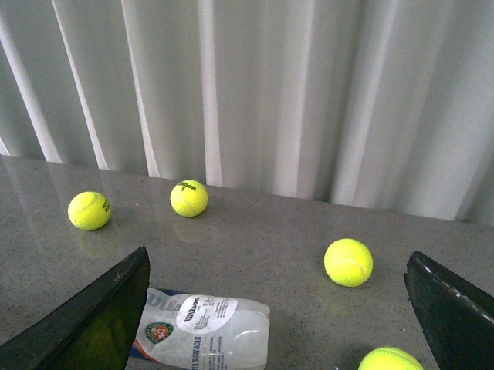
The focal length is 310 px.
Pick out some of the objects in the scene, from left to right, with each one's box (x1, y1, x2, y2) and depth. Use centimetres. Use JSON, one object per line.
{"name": "yellow tennis ball", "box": [68, 192, 111, 230], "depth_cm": 52.3}
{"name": "clear plastic tube", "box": [130, 288, 269, 370], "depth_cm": 30.2}
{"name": "yellow tennis ball", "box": [170, 180, 208, 217], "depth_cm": 55.7}
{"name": "yellow tennis ball", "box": [324, 239, 373, 288], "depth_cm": 42.2}

